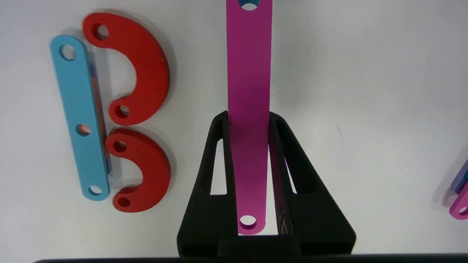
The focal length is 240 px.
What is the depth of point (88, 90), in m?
0.149
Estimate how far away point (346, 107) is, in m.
0.170
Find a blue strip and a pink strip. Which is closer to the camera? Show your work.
Blue strip: at (80, 121), depth ≈ 15.6 cm
Pink strip: at (248, 73), depth ≈ 11.2 cm
Compare the depths: 11.2 < 15.6
Closer to the camera: pink strip
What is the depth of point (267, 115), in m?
0.118
